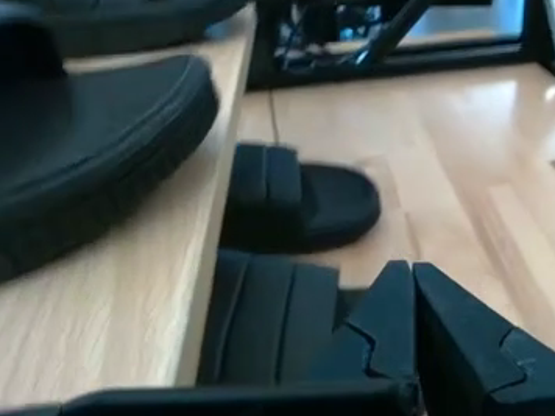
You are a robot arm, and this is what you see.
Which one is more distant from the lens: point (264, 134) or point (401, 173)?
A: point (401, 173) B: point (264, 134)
B: point (264, 134)

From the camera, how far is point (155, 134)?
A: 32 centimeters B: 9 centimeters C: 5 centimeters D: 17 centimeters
D: 17 centimeters

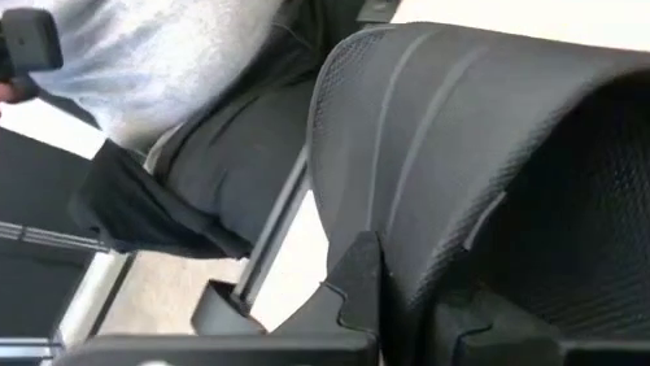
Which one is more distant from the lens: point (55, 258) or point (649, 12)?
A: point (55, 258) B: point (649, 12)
A: point (55, 258)

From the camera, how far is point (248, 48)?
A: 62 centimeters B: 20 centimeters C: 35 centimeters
A: 62 centimeters

